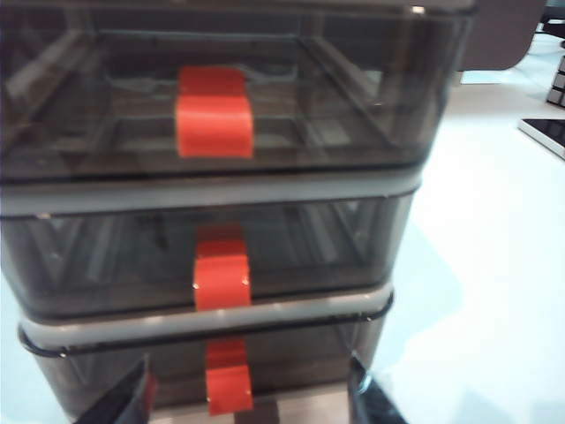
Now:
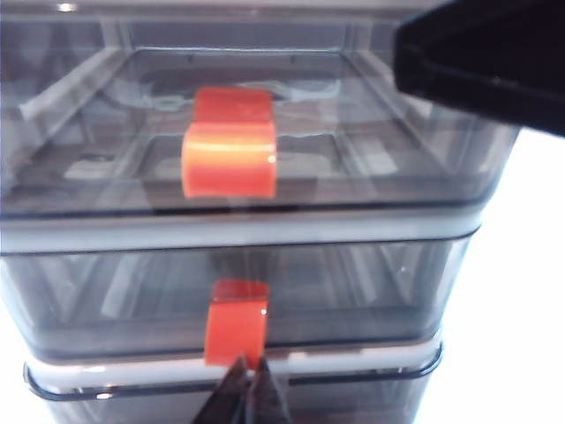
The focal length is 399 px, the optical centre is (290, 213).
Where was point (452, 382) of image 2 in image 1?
[397, 330]
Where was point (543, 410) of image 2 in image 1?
[473, 351]
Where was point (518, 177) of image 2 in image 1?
[468, 161]
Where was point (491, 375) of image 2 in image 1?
[431, 324]
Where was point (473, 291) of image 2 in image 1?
[420, 257]
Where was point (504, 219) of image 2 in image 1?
[452, 197]
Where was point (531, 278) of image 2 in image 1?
[471, 246]
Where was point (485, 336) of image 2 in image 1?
[428, 294]
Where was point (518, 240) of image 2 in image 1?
[463, 215]
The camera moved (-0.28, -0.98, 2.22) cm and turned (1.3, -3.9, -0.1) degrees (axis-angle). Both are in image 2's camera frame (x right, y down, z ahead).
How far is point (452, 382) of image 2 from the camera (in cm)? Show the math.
In image 1: (397, 330)
Lens distortion: small
Corrected for the turn = (397, 330) rotated by (-1.3, 3.9, 0.1) degrees = (427, 343)
Shift in y = 343 - 382 = -39 px
Pixels from centre = 343 - 213 = 130 px
Depth = (focal length * move down - pixels from centre * move ahead) / shift = (399 * (-0.98) - 130 * 2.22) / (-39) = (-391.02 - 288.6) / (-39) = -679.62 / (-39) = 17.4 cm
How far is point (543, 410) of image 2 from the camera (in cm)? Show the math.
In image 1: (473, 351)
Lens distortion: small
Corrected for the turn = (473, 351) rotated by (-1.3, 3.9, 0.1) degrees = (508, 367)
Shift in y = 367 - 410 = -43 px
Pixels from centre = 367 - 213 = 154 px
Depth = (focal length * move down - pixels from centre * move ahead) / shift = (399 * (-0.98) - 154 * 2.22) / (-43) = (-391.02 - 341.88) / (-43) = -732.9 / (-43) = 17.0 cm
